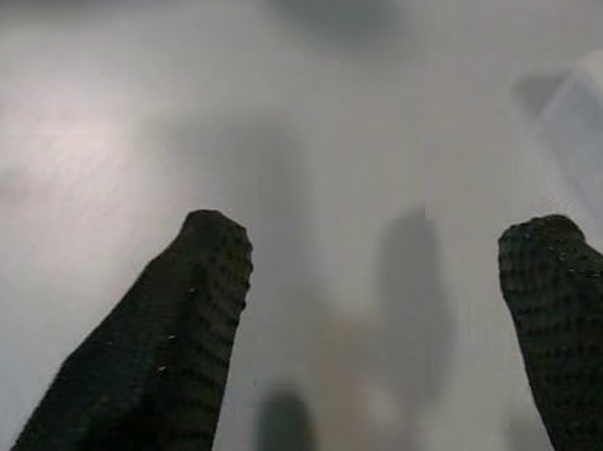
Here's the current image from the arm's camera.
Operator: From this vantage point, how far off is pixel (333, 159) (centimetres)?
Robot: I'd estimate 16.7 centimetres.
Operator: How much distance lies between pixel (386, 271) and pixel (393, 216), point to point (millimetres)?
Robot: About 18 millimetres.
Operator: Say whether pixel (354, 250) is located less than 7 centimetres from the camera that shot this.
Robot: no
